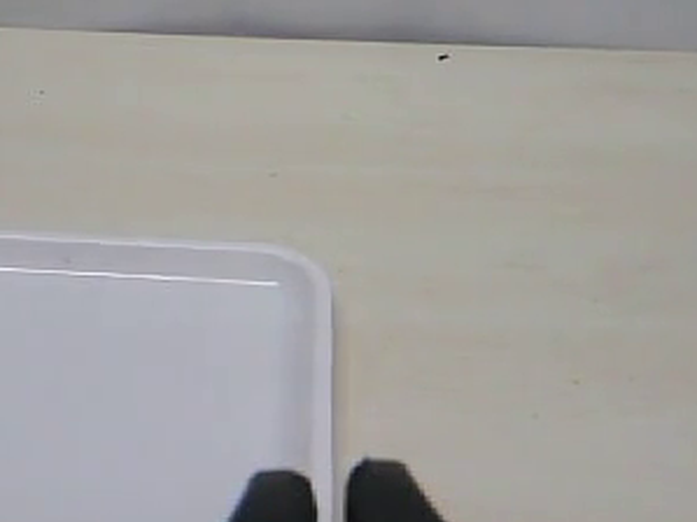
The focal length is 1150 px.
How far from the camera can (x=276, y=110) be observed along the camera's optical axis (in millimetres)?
610

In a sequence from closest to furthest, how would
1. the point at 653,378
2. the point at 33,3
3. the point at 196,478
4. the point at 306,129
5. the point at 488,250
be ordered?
the point at 196,478 < the point at 653,378 < the point at 488,250 < the point at 306,129 < the point at 33,3

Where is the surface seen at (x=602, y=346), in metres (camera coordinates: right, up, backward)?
(0.099, -0.033, -0.454)

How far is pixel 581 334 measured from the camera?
1.512ft

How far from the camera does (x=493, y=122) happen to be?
61.4 cm

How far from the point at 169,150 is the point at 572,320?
0.219 m

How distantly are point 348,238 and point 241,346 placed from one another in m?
0.093

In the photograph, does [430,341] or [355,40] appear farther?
[355,40]

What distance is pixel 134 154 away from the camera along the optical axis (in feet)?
1.837

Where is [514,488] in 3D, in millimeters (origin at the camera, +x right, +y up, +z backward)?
(55, -76, -385)

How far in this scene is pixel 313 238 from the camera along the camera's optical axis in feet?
1.664

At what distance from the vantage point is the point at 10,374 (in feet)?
1.364

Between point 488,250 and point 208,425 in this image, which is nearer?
point 208,425

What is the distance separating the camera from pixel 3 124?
1.903ft

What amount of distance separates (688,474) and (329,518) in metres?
0.128

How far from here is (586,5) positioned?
673 mm

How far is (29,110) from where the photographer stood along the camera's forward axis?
0.594 m

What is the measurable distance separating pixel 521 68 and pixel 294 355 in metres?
0.306

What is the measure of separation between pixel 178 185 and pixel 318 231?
76 mm

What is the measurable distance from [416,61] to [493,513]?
0.359m

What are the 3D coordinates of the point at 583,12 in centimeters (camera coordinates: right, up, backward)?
(13.5, 14.3, -67.6)

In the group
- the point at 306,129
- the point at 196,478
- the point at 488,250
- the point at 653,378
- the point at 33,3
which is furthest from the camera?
the point at 33,3

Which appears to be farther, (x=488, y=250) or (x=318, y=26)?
(x=318, y=26)
